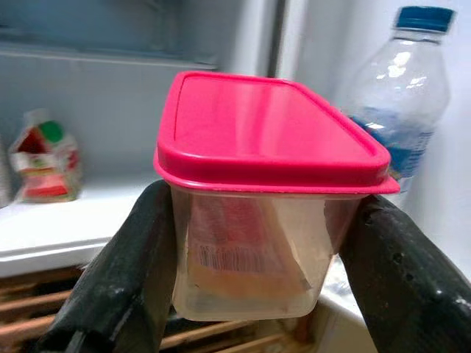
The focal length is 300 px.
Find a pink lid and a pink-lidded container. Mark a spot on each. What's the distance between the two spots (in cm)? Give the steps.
Pink lid: pixel (207, 141), depth ≈ 7.3 cm
Pink-lidded container: pixel (268, 170), depth ≈ 6.6 cm
Difference across the image ≈ 1.6 cm
Depth difference = 7.3 - 6.6 = 0.7 cm
Straight-line distance = √(difference across the image² + depth difference²) = √(1.6² + 0.7²) = 1.7 cm
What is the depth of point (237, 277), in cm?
9.8
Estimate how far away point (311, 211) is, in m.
0.079
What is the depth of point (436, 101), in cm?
21.1
